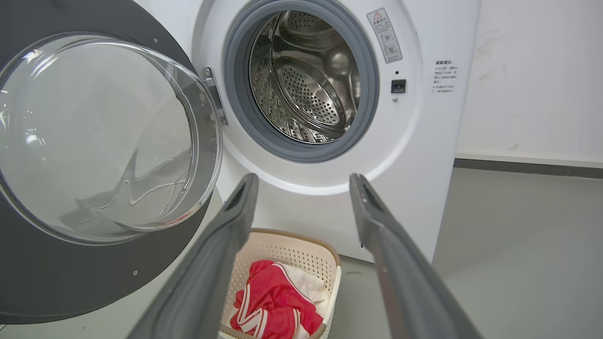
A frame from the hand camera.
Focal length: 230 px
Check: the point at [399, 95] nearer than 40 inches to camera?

yes

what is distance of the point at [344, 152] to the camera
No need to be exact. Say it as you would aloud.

nineteen inches

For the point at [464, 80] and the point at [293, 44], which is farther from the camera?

the point at [293, 44]

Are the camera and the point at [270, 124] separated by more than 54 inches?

no

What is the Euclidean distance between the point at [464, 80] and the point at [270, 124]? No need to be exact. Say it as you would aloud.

seventeen inches

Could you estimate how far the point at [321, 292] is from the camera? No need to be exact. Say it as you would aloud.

twenty-three inches

